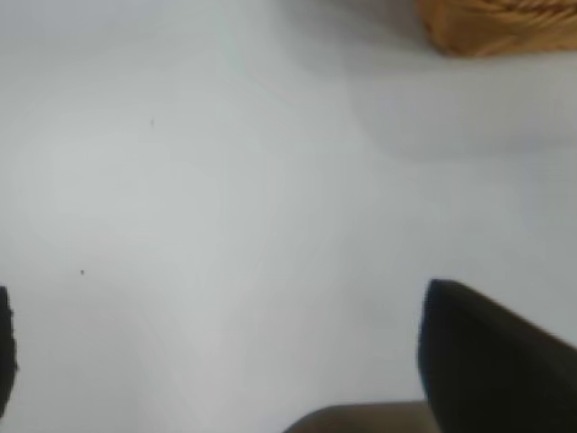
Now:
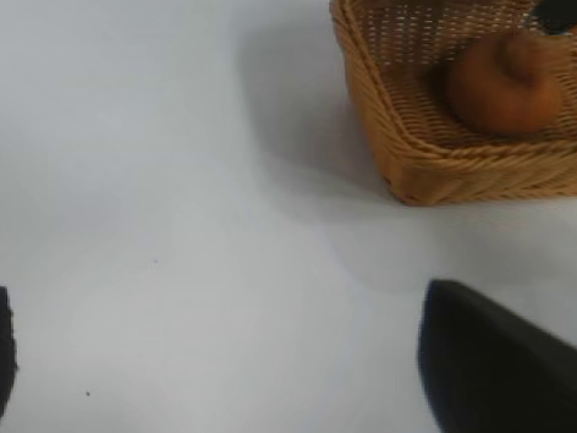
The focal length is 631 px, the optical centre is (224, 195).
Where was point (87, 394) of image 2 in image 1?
[81, 272]
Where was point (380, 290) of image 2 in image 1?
[407, 158]
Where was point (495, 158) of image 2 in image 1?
[571, 12]
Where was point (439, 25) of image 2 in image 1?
out of view
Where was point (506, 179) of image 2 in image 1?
[574, 34]
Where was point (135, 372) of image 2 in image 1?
[133, 247]
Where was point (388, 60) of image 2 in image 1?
out of view
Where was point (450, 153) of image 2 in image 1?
[517, 4]
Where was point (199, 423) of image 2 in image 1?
[203, 303]
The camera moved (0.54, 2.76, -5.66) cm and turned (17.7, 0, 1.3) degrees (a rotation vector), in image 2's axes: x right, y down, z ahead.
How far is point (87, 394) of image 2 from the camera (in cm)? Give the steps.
Same point in image 1: (81, 272)
Lens distortion: small
Corrected for the turn = (81, 272) rotated by (-17.7, 0, -1.3) degrees = (72, 488)
Shift in y = 488 − 394 = 94 px
Pixels from centre = 488 − 195 = 293 px
Depth = (focal length × move down − pixels from centre × move ahead) / shift = (631 × 2.76 − 293 × (-5.66)) / 94 = (1741.56 − (-1658.38)) / 94 = 3399.94 / 94 = 36.2 cm
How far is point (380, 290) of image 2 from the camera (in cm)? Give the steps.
Same point in image 1: (407, 158)
Lens distortion: small
Corrected for the turn = (407, 158) rotated by (-17.7, 0, -1.3) degrees = (414, 352)
Shift in y = 352 − 290 = 62 px
Pixels from centre = 352 − 195 = 157 px
Depth = (focal length × move down − pixels from centre × move ahead) / shift = (631 × 2.76 − 157 × (-5.66)) / 62 = (1741.56 − (-888.62)) / 62 = 2630.18 / 62 = 42.4 cm
